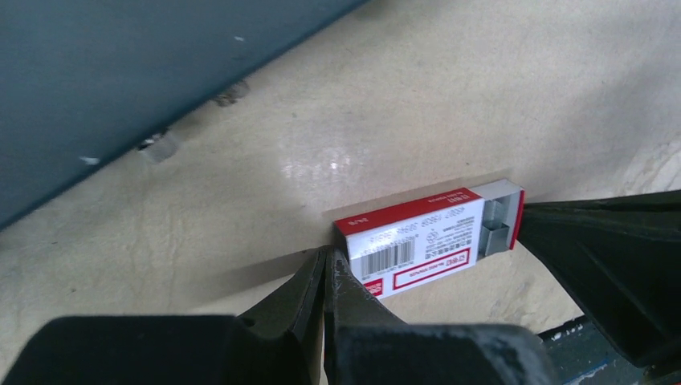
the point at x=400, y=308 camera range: 18.5 cm
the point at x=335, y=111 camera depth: 12.8 cm
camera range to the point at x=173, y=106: 6.7 cm
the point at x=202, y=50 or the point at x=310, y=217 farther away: The point at x=310, y=217
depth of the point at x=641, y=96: 19.4 cm
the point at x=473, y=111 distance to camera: 15.3 cm
